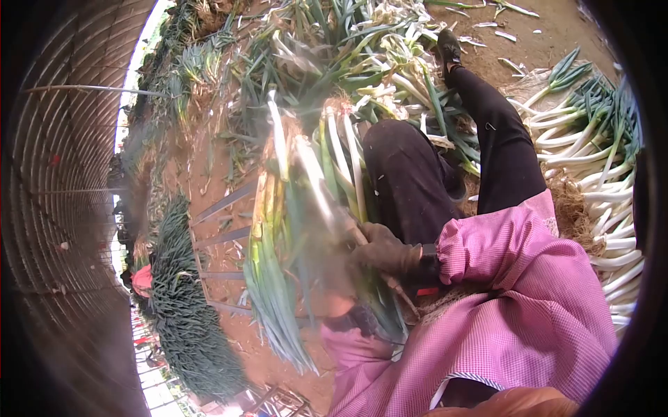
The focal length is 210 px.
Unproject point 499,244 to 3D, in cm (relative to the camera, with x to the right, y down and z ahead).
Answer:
(25.2, 6.0, 22.9)

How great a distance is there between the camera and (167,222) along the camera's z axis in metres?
1.677

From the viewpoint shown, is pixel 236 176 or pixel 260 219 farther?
pixel 236 176

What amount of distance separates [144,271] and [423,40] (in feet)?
10.707

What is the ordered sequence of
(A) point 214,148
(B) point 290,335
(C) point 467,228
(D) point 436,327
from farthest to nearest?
1. (A) point 214,148
2. (B) point 290,335
3. (C) point 467,228
4. (D) point 436,327

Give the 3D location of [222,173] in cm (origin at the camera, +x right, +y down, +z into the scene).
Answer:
(-74.6, -21.8, 141.8)

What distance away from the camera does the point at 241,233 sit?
0.868m

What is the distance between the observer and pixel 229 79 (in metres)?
1.389

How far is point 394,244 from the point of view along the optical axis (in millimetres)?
329

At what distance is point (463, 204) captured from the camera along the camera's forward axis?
2.175 ft

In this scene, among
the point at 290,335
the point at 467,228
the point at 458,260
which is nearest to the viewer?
the point at 458,260

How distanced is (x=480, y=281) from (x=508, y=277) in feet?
0.169

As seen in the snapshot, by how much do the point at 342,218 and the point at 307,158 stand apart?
0.681 ft

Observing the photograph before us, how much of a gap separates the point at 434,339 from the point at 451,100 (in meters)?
0.748

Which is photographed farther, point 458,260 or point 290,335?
point 290,335

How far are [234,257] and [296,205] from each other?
1.053 metres

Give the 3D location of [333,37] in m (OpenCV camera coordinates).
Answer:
(0.038, -0.763, 0.765)

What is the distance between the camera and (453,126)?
0.640 meters

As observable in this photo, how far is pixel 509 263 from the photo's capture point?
0.199m

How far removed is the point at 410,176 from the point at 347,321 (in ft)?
0.990

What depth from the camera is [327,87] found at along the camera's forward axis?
779mm

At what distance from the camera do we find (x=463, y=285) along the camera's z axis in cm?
27.3
